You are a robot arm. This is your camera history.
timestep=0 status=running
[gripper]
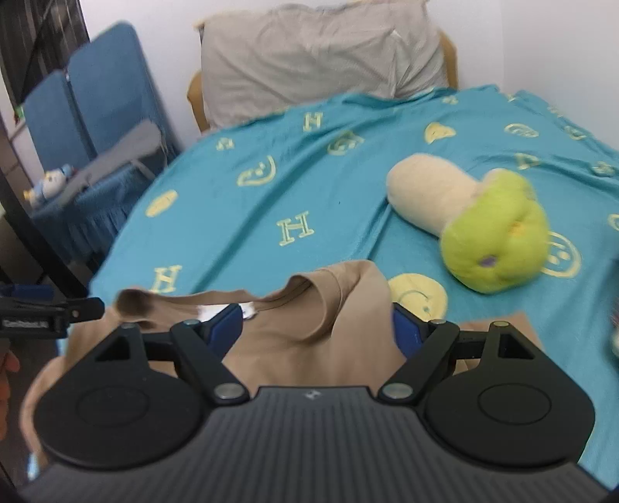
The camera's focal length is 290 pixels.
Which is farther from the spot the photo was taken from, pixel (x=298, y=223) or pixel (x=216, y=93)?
Pixel (x=216, y=93).
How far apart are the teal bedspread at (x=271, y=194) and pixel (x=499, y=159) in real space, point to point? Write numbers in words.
Three hundred sixty-five millimetres.
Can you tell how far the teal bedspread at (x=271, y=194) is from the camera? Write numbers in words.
Three hundred ninety-four millimetres.
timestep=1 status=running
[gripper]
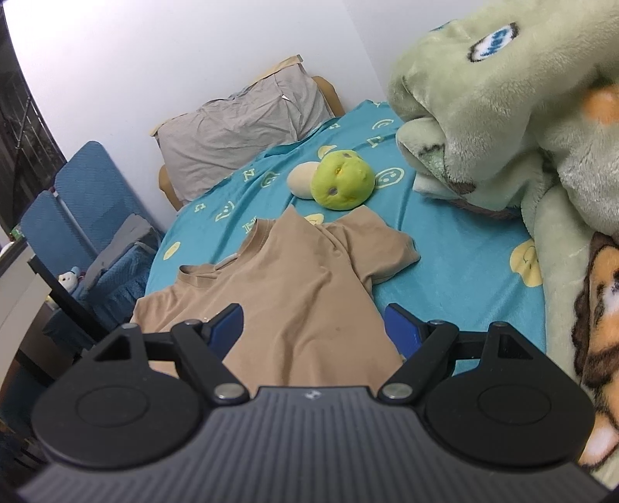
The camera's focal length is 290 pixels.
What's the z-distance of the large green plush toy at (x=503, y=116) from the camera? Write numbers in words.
One hundred seventy-five millimetres.
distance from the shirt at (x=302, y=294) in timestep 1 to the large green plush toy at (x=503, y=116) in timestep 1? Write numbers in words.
Two hundred ninety-nine millimetres.
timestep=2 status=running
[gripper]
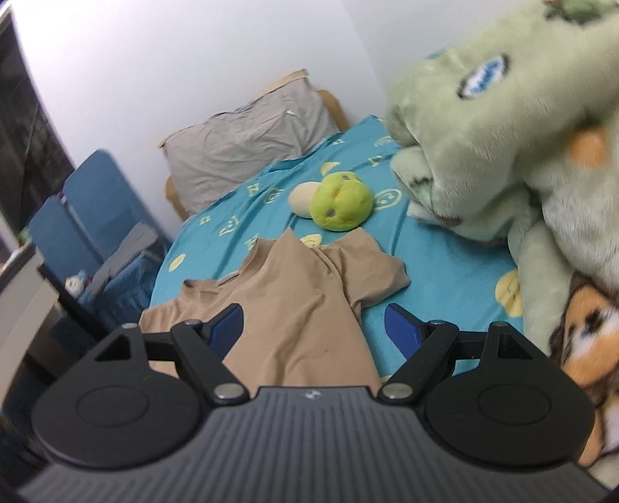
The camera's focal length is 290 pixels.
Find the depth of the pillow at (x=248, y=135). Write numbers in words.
One thousand nineteen millimetres.
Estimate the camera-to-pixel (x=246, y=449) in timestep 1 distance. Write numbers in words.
Thirty-nine millimetres.
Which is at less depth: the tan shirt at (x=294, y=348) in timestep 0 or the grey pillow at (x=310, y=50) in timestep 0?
The tan shirt.
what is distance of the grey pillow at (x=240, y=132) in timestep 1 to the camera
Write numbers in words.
Nine hundred eighty-one millimetres.
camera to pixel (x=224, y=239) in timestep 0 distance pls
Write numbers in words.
Three hundred forty-nine millimetres.
